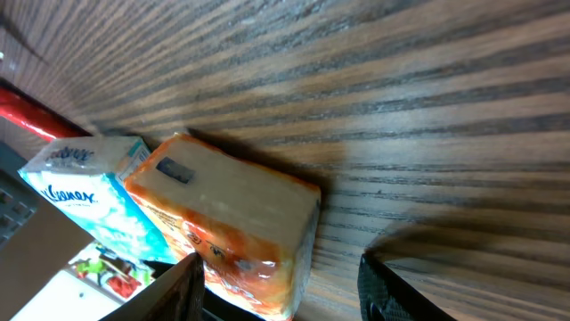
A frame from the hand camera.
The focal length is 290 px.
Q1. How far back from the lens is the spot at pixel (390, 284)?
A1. Around 2.8 in

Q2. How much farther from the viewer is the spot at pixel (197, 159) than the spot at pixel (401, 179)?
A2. Around 0.9 in

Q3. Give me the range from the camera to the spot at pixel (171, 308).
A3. Around 2.7 in

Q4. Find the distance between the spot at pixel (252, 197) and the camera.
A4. Around 3.0 in

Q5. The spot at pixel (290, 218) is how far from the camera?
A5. Around 2.8 in

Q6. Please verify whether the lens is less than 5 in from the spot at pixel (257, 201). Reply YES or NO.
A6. YES

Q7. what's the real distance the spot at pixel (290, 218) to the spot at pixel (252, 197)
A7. Around 0.5 in

